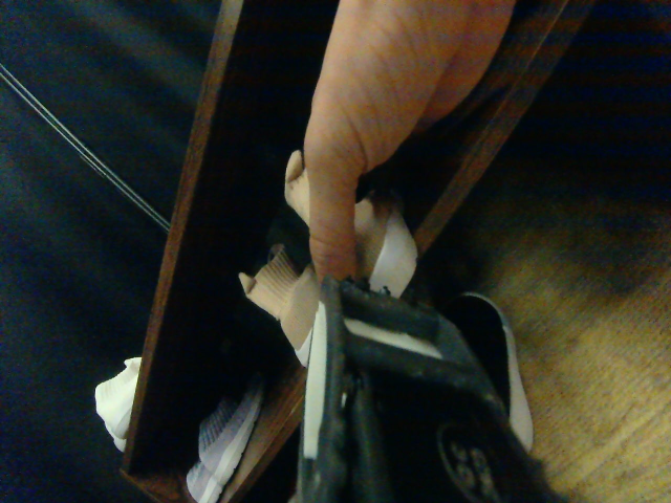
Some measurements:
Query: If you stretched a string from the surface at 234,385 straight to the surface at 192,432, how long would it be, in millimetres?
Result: 65 mm
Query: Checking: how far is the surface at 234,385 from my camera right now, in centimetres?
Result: 38.2 cm
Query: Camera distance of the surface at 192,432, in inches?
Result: 14.5 in
